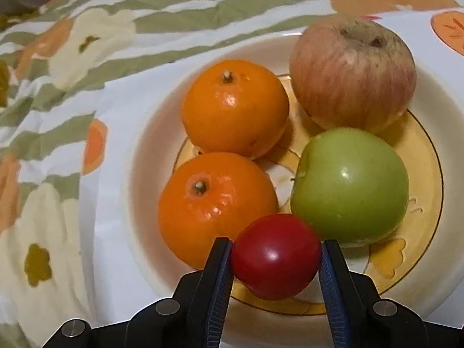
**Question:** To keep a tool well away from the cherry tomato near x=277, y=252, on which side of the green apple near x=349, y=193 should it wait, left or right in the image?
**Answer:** Right

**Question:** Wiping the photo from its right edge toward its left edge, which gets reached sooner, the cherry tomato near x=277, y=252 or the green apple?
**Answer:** The green apple

